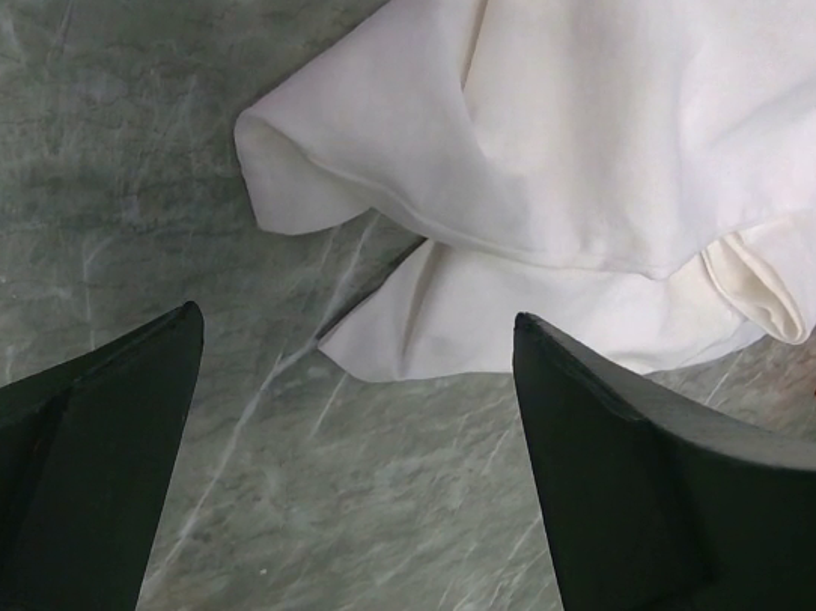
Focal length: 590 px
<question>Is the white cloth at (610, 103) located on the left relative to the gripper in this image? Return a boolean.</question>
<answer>false</answer>
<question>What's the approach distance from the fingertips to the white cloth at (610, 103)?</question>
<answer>Something like 6.6 centimetres.</answer>
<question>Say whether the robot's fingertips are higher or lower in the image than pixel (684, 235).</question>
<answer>In the image, the robot's fingertips appear lower than pixel (684, 235).</answer>
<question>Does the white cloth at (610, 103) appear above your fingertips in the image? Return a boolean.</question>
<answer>True.</answer>
